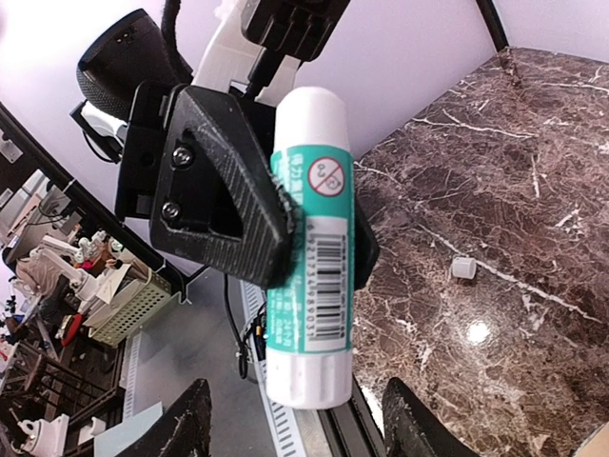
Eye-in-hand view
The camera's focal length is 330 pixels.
<question>how far in front of the tool tip is the small white cap seen at (x=463, y=266), along the approach
[inches] A rough figure will do. Reply in plain English.</question>
<answer>9 inches forward.</answer>
<question>Gripper needs to go left or right to reach the small white cap seen at (x=463, y=266)? Reply in plain English.</question>
<answer>That's right.</answer>
<question>fingertips to the glue stick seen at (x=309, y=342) under 0.6 inches? Reply YES or NO.</question>
<answer>NO</answer>
